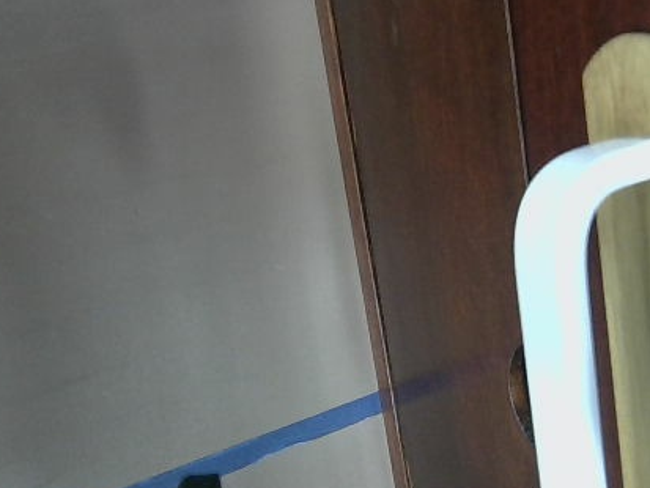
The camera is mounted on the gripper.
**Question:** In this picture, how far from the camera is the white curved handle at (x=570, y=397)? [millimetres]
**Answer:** 147 mm.

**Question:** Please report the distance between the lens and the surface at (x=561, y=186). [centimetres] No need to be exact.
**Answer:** 14 cm.

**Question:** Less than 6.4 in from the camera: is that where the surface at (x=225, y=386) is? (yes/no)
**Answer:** No.

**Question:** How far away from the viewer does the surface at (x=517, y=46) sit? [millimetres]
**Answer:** 183 mm.

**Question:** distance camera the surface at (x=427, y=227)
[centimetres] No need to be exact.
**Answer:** 25 cm.

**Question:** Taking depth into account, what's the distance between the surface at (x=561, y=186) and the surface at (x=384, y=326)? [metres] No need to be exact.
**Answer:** 0.16 m.

